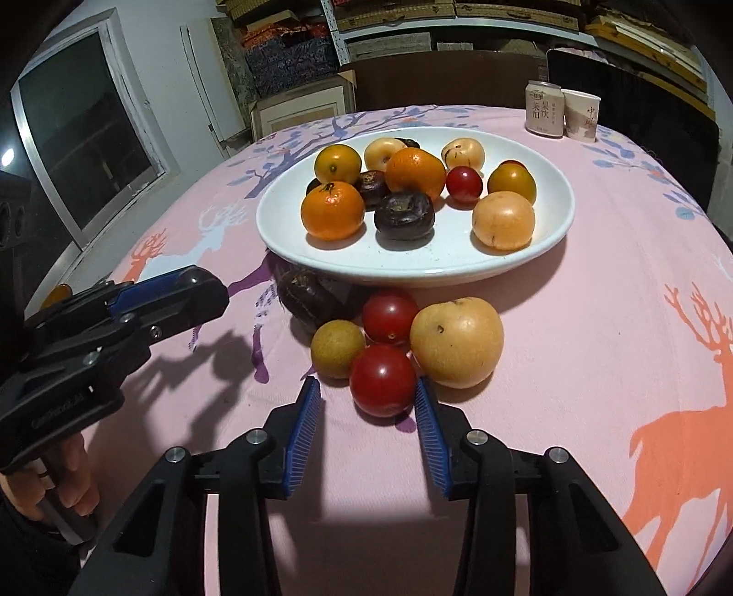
depth to the red tomato @ (383, 379): 4.4 inches
depth to the spot at pixel (248, 291): 7.9 inches
depth to the spot at pixel (438, 517): 3.5 inches
